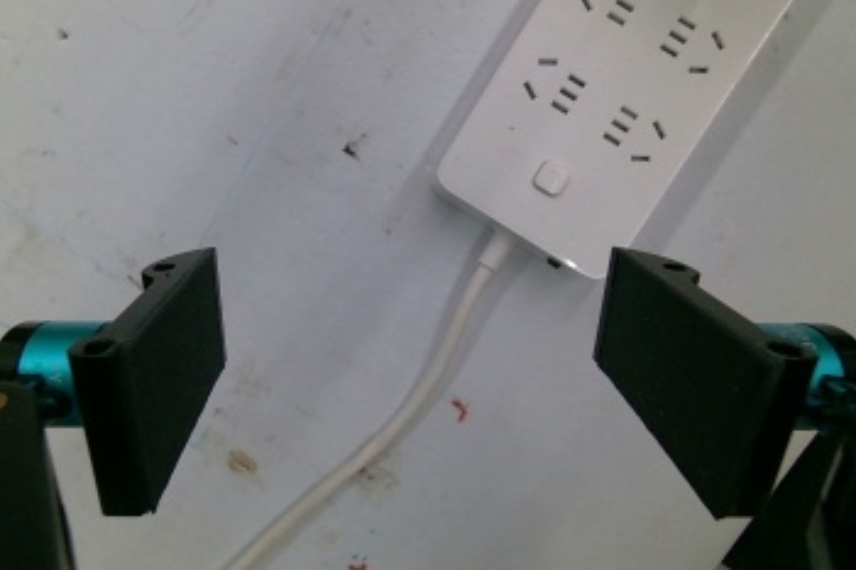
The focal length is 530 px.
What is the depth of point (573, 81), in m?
0.217
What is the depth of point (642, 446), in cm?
25.1
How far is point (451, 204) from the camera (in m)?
0.252
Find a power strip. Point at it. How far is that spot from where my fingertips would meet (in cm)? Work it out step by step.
Where the fingertips would meet: pixel (412, 306), depth ≈ 11.2 cm
Power strip: pixel (629, 57), depth ≈ 21.6 cm
Forward = object depth - fingertip depth = 21.6 - 11.2 = 10.4 cm
Right of the fingertips ≈ 9.9 cm
Down from the fingertips ≈ -9.6 cm
Straight-line distance = sqrt(forward^2 + right^2 + down^2) = sqrt(10.4^2 + 9.9^2 + (-9.6)^2) = 17.3 cm
